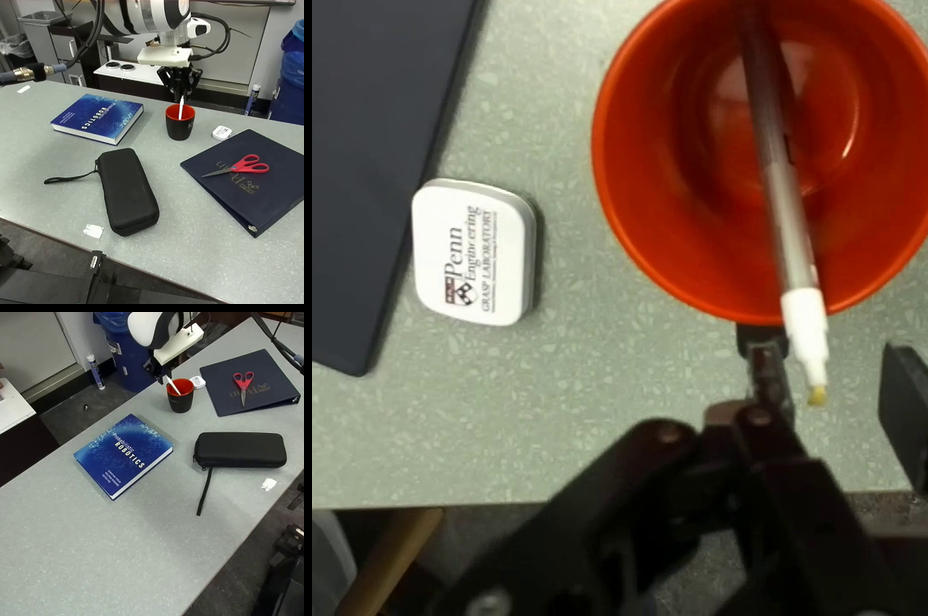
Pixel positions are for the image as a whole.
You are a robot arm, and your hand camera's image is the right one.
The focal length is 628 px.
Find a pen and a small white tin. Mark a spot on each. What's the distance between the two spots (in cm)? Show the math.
Pen: at (784, 206), depth ~ 17.3 cm
Small white tin: at (474, 252), depth ~ 25.9 cm
Offset across the image ~ 11.8 cm
Depth offset = 25.9 - 17.3 = 8.6 cm
Total distance = sqrt(offset across the image**2 + depth offset**2) = sqrt(11.8**2 + 8.6**2) = 14.6 cm
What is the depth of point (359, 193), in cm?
26.1
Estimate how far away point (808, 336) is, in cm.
15.8
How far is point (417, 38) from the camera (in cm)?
23.0
